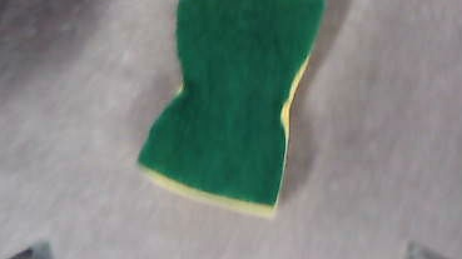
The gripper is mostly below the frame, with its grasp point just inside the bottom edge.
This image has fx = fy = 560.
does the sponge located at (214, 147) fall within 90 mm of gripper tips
No
